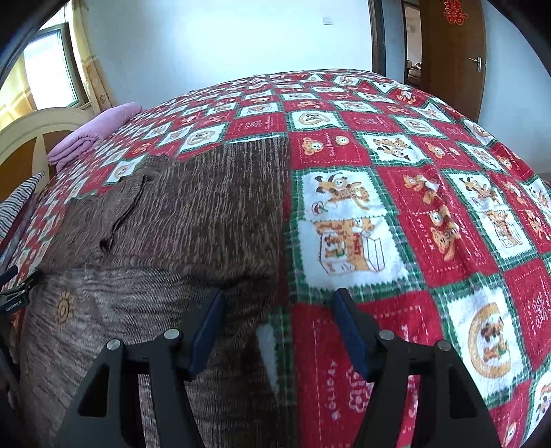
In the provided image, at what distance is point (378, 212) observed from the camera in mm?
161

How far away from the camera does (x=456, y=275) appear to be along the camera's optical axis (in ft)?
0.359

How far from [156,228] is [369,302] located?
0.185 meters

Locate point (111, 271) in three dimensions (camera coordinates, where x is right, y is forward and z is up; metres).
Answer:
(-0.159, 0.155, -0.033)

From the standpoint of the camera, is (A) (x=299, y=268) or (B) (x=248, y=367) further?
(A) (x=299, y=268)

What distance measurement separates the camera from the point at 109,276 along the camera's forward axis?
0.153 meters

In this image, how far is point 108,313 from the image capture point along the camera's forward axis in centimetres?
12.7

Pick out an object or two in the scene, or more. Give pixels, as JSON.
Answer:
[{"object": "wooden door", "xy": [450, 58]}]

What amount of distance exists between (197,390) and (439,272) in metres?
0.170

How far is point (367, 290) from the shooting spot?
12.0 centimetres

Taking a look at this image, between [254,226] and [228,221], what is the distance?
0.023 metres

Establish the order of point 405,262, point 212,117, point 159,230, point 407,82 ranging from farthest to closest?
point 407,82
point 212,117
point 159,230
point 405,262

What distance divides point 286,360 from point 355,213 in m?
0.122

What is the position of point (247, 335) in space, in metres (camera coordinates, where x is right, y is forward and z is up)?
(-0.016, 0.106, -0.053)

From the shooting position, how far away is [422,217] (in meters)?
0.150

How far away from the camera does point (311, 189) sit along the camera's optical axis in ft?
0.630

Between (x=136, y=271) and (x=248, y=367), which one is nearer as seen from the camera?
(x=248, y=367)

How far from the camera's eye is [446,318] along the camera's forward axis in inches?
3.71
